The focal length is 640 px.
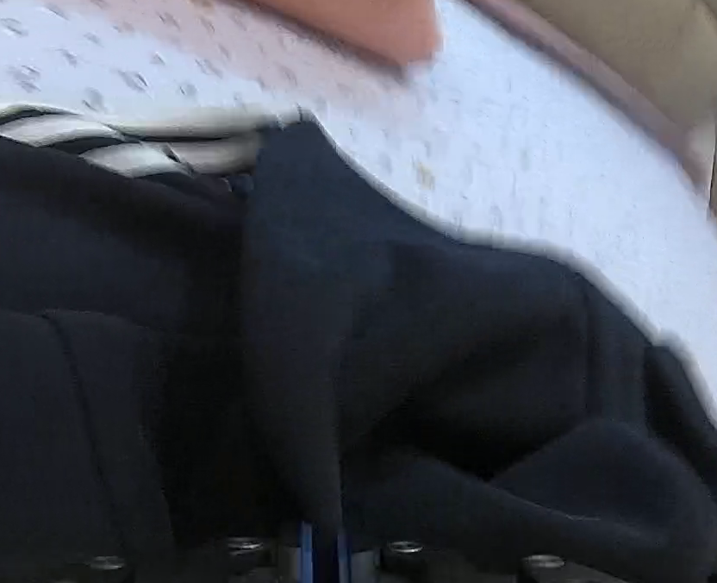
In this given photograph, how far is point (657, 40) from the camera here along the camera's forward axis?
125.3 centimetres

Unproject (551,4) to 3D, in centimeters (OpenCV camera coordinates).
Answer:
(38.0, -56.6, 113.0)

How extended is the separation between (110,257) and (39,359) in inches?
2.98

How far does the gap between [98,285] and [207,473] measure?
0.274 feet

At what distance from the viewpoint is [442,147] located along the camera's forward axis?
1.630 feet

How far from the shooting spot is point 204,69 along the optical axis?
36.3 cm

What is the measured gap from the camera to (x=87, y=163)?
23.0 cm

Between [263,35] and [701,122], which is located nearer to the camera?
[263,35]

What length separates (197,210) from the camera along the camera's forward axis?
24.7 cm

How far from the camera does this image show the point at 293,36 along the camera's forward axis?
0.47 metres

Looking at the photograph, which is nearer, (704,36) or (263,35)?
(263,35)

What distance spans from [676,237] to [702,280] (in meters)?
0.08

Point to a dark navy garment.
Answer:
(84,301)

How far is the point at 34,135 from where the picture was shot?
8.93 inches

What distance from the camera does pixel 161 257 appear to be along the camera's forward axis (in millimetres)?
235

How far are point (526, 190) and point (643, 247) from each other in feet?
0.79

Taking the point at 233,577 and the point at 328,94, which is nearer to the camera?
the point at 233,577

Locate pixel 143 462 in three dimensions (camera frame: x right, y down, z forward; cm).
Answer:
(-5.7, 4.5, 15.9)
